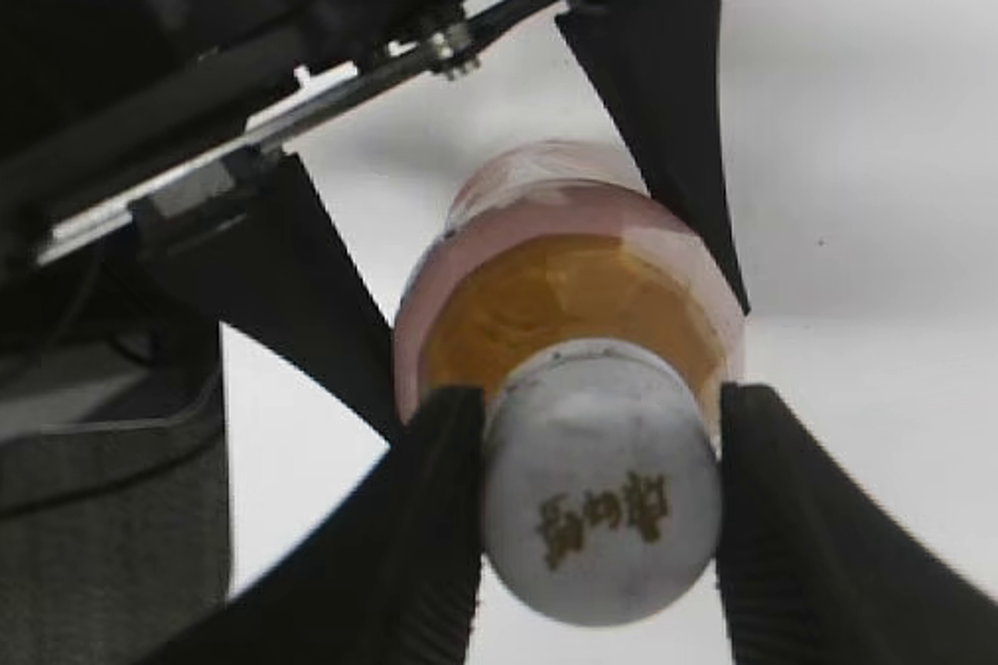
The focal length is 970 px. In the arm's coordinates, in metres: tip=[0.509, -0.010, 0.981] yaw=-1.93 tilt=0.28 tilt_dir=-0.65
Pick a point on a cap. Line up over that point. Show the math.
Cap: pixel (600, 502)
Where the gripper would land: (604, 461)
Gap right in the picture ~ -0.002 m
Gap up in the picture ~ 0.002 m
Picture right, in the arm's axes = (cos(yaw), sin(yaw)) = (cos(-1.93), sin(-1.93)) = (-0.352, -0.936)
Picture up, in the arm's axes = (-sin(yaw), cos(yaw)) = (0.936, -0.352)
Move = gap right * picture right + gap up * picture up = -0.002 * (-0.352, -0.936) + 0.002 * (0.936, -0.352) = (0.003, 0.001) m
Target = tip + move = (0.509, -0.010) + (0.003, 0.001) = (0.512, -0.009) m
Distance to move = sqrt(0.003**2 + 0.001**2) = 0.003 m
Lined up before moving (within 0.02 m)? 0.003 < 0.02, so yes
